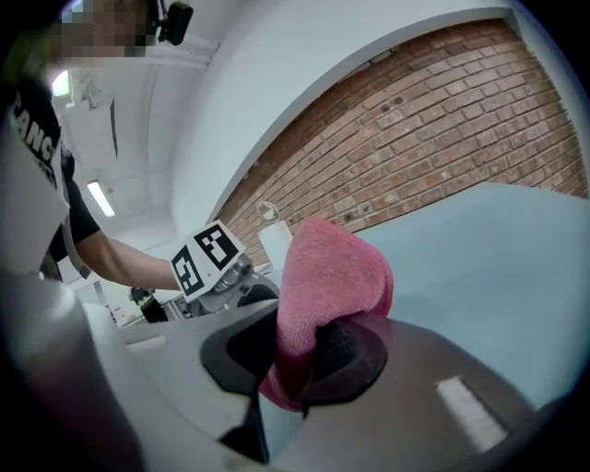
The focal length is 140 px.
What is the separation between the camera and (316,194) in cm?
69.5

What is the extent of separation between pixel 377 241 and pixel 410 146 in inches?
15.95

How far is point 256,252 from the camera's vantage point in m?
1.156

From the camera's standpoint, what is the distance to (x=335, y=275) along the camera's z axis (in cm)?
8.9

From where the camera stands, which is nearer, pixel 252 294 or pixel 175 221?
pixel 252 294

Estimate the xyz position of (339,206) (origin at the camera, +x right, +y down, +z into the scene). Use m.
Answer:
(0.203, -0.120, 0.644)

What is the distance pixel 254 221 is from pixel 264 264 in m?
0.345

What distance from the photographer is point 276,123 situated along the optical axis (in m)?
0.573

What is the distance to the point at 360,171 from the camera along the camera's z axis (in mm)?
541

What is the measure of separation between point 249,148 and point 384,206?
74.7 cm

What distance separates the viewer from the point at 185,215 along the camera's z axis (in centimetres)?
180.4

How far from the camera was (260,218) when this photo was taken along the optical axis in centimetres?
100.3

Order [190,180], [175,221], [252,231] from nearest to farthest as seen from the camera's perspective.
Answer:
1. [252,231]
2. [190,180]
3. [175,221]

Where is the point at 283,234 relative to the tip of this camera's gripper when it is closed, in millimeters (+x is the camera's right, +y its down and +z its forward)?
(-59, -41, 573)

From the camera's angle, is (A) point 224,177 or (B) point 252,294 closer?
(B) point 252,294

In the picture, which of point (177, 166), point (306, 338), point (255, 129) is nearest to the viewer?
point (306, 338)

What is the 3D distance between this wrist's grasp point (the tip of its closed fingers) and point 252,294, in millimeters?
127

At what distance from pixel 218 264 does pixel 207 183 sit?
4.163 feet

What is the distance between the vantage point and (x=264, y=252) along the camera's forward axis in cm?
109.3

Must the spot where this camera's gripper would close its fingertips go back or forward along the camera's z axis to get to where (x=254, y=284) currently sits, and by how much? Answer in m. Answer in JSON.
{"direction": "forward", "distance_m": 0.095}

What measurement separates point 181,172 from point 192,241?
2.211 m

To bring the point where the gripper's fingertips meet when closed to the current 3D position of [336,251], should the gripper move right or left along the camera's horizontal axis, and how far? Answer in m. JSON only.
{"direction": "right", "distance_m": 0.035}

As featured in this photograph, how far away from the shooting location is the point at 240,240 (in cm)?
126.3

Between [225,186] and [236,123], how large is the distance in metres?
0.437

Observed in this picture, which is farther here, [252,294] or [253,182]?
[253,182]

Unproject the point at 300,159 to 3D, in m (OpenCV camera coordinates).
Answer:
(0.021, -0.384, 0.683)

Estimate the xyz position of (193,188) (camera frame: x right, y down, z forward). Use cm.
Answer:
(-118.7, -50.0, 134.6)
